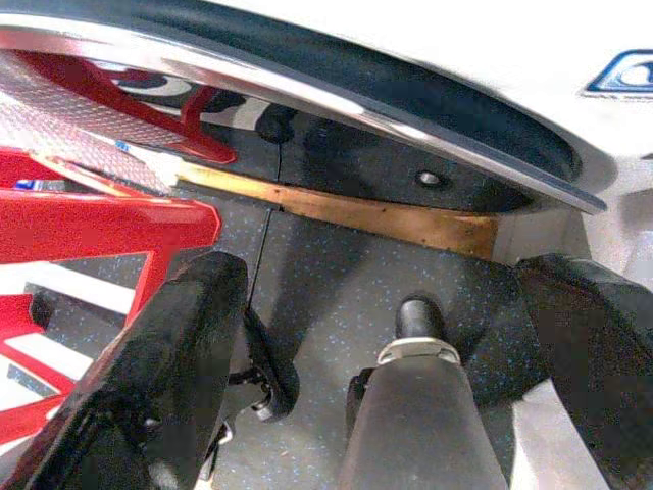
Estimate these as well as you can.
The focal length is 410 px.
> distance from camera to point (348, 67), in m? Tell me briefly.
The depth of point (348, 67) is 0.136 m.
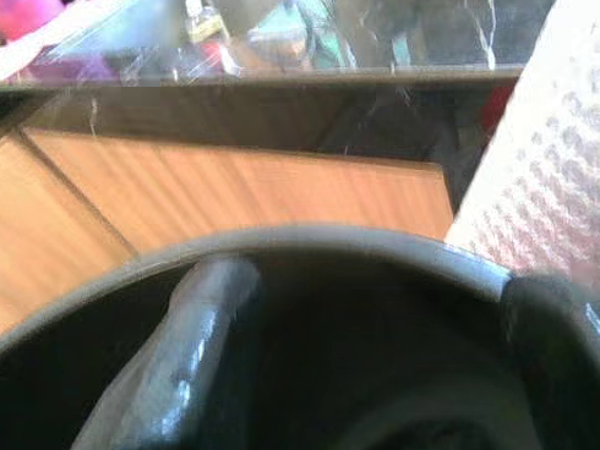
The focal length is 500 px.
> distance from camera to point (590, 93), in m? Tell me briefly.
The depth of point (590, 93) is 0.135 m.
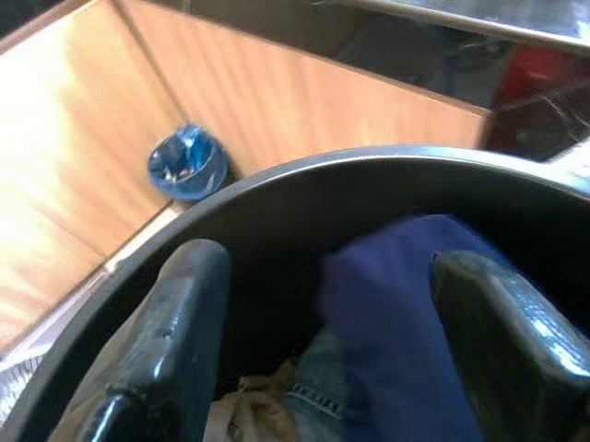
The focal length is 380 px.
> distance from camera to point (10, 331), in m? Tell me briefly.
The depth of point (10, 331) is 1.164 m.
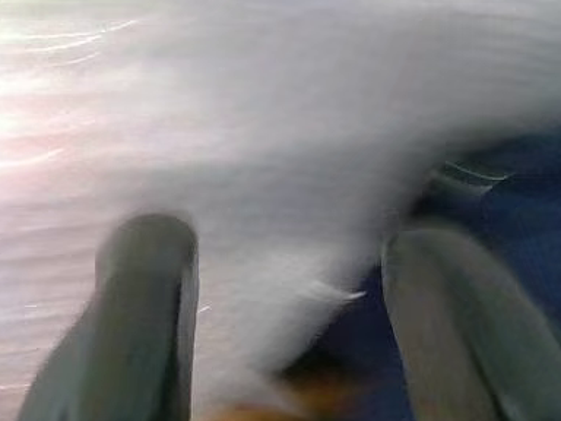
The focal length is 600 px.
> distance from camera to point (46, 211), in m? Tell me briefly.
The depth of point (46, 211) is 0.126 m.
